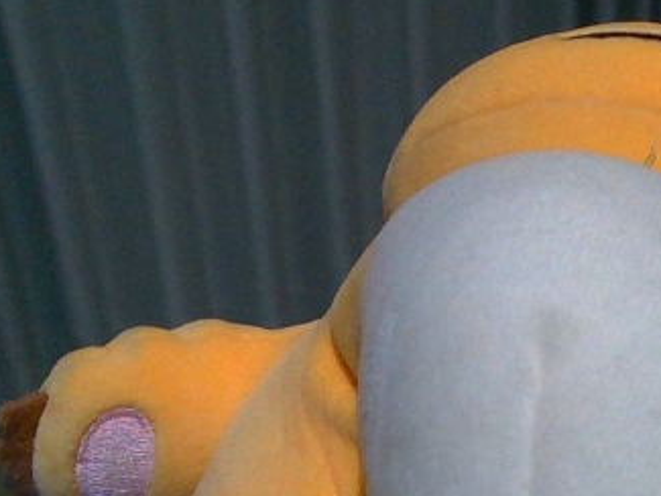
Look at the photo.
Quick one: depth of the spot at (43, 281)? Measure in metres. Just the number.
1.246
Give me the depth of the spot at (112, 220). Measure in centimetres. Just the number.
124.7
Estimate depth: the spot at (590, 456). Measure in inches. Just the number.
2.4
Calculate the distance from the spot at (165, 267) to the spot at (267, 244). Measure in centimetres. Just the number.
15.9
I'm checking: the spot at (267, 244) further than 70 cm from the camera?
Yes.
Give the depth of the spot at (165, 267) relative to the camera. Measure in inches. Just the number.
50.8
